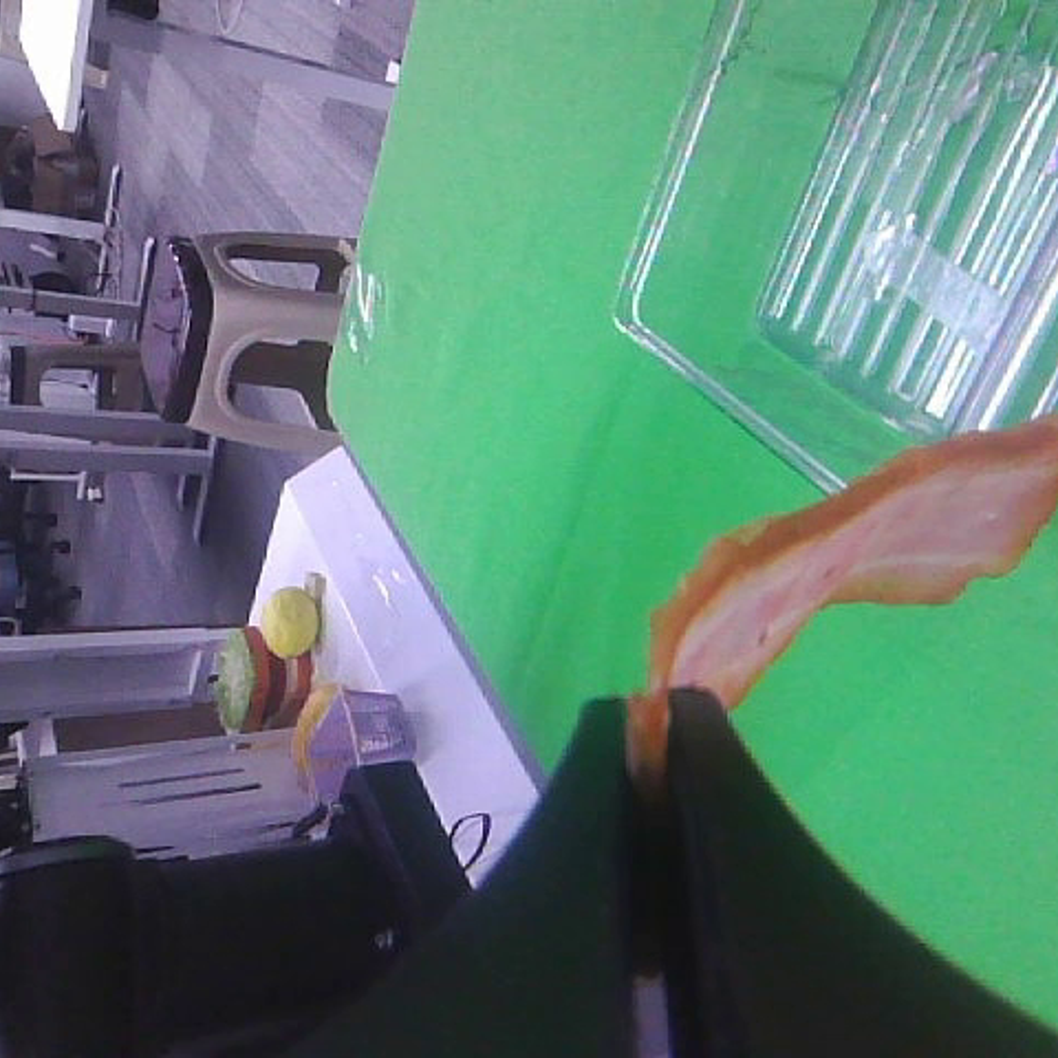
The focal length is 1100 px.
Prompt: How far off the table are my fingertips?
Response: About 0.168m

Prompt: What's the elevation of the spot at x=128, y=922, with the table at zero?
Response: About 0.143m

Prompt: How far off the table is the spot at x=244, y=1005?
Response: About 0.102m

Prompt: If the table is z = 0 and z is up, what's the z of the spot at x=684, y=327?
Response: About 0.030m

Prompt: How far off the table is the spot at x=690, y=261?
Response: About 0.030m

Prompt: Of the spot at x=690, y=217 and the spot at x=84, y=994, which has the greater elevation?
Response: The spot at x=84, y=994

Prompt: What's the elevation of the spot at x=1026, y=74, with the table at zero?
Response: About 0.000m

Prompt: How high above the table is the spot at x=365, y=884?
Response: About 0.045m

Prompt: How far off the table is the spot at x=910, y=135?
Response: About 0.000m

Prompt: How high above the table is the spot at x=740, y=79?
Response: About 0.035m

